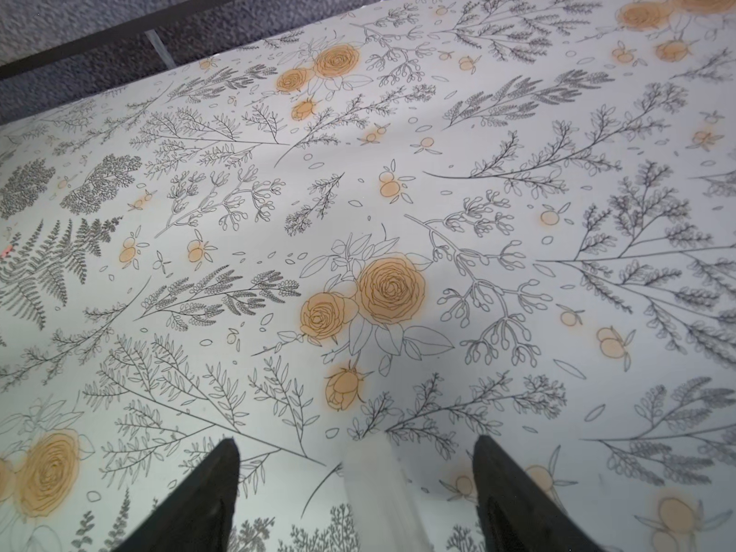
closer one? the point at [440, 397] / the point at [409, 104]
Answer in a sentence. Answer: In the depth comparison of the point at [440, 397] and the point at [409, 104], the closer one is the point at [440, 397].
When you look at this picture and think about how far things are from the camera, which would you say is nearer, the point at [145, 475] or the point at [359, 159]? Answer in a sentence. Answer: Comparing how far the point at [145, 475] and the point at [359, 159] are from the camera, the nearer is the point at [145, 475].
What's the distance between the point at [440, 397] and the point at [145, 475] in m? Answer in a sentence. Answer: From the point at [440, 397] to the point at [145, 475] it is 0.161 meters.
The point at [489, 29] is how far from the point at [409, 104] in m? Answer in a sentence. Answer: A string stretched from the point at [409, 104] to the point at [489, 29] would measure 0.092 meters.
